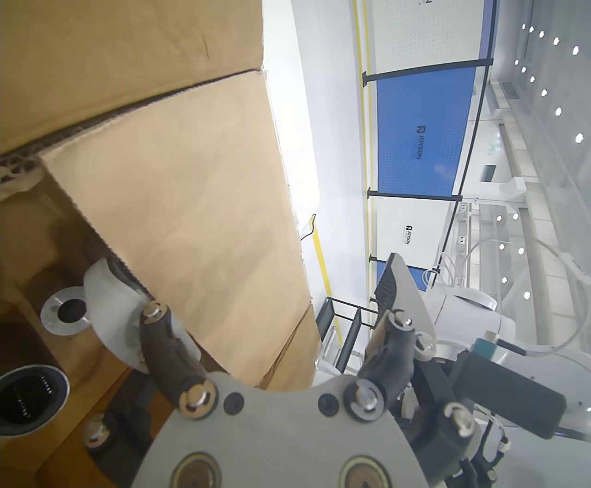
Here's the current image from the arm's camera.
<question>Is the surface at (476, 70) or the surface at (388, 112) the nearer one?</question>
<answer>the surface at (476, 70)</answer>
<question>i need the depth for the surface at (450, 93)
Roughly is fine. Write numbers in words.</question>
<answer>two thousand three millimetres</answer>
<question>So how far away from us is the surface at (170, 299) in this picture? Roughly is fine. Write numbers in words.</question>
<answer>one hundred seven millimetres</answer>
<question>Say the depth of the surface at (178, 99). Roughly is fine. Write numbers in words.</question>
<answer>eighty-five millimetres</answer>
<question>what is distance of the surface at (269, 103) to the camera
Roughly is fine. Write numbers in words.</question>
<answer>one hundred thirty-one millimetres</answer>
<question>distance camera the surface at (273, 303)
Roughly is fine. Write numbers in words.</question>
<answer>one hundred ninety-five millimetres</answer>
